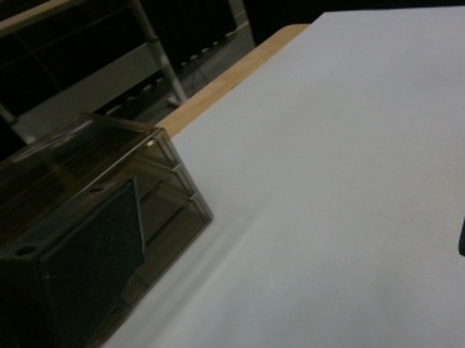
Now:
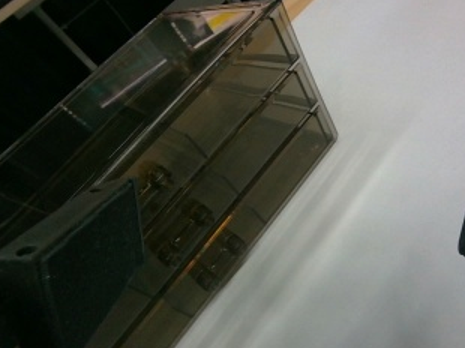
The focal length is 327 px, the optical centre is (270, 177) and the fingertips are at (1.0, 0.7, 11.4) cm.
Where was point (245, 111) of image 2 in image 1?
[146, 189]
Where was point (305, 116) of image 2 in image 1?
[186, 201]
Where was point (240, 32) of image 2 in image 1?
[141, 140]
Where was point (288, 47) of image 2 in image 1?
[169, 156]
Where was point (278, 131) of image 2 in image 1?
[169, 206]
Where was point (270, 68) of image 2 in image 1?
[158, 167]
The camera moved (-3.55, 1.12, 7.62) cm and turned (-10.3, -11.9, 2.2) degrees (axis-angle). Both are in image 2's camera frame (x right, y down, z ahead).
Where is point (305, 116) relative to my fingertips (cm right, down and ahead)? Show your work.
Same point in image 1: (186, 201)
Lens distortion: small
Corrected for the turn = (186, 201) rotated by (10.3, 11.9, -2.2) degrees = (256, 144)
Parallax in x = 256 - 305 = -49 px
Pixels from centre = 256 - 270 = -14 px
Depth = (focal length · move right - pixels from centre · move ahead) / parallax = (327 · (-3.55) - (-14) · 7.62) / (-49) = (-1160.85 - (-106.68)) / (-49) = -1054.17 / (-49) = 21.5 cm
Right of the camera = (x - centre x) · depth / focal length = (305 - 270) · 21.5 / 327 = 2.3 cm
Down from the camera = (y - centre y) · depth / focal length = (116 - 177) · 21.5 / 327 = -4.0 cm
Offset = (right, down, depth) - fingertips = (2.3, -4.0, 21.5) - (1.0, 0.7, 11.4) = (1.3, -4.7, 10.1) cm
Is that point where the fingertips would close? no
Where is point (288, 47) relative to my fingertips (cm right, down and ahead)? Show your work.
Same point in image 1: (169, 156)
Lens distortion: small
Corrected for the turn = (169, 156) rotated by (10.3, 11.9, -2.2) degrees = (237, 100)
Parallax in y = 100 - 47 = 53 px
Pixels from centre = 100 - 177 = -77 px
Depth = (focal length · move down - pixels from centre · move ahead) / parallax = (327 · 1.12 - (-77) · 7.62) / 53 = (366.24 - (-586.74)) / 53 = 952.98 / 53 = 18.0 cm
Right of the camera = (x - centre x) · depth / focal length = (288 - 270) · 18.0 / 327 = 1.0 cm
Down from the camera = (y - centre y) · depth / focal length = (47 - 177) · 18.0 / 327 = -7.2 cm
Offset = (right, down, depth) - fingertips = (1.0, -7.2, 18.0) - (1.0, 0.7, 11.4) = (0.0, -7.9, 6.6) cm
Is that point where the fingertips would close? no
